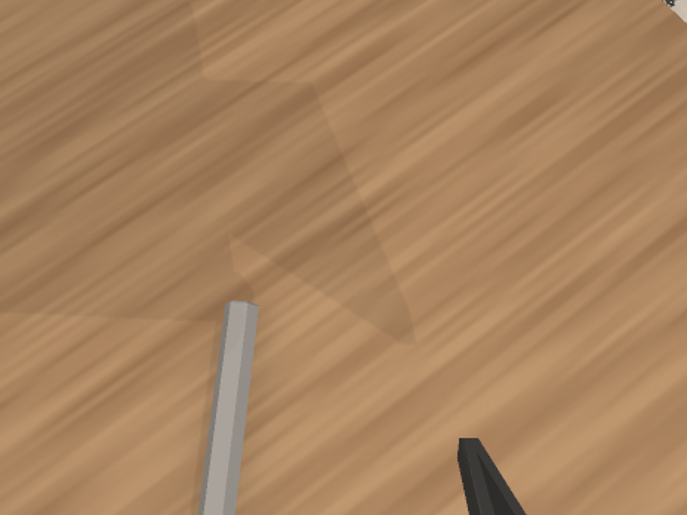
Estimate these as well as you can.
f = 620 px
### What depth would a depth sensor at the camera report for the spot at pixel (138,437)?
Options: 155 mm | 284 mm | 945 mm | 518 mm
155 mm

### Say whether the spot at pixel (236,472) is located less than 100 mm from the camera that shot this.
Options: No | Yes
No

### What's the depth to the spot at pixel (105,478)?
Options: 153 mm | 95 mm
153 mm

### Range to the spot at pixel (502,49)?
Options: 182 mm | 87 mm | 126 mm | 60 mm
182 mm

